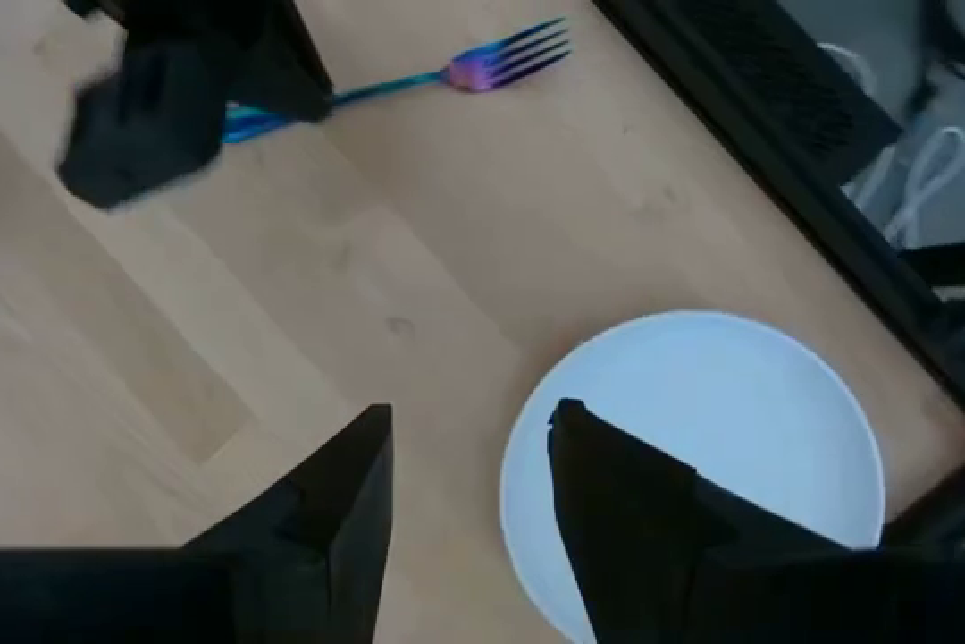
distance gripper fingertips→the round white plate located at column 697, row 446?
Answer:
Distance is 26.0cm.
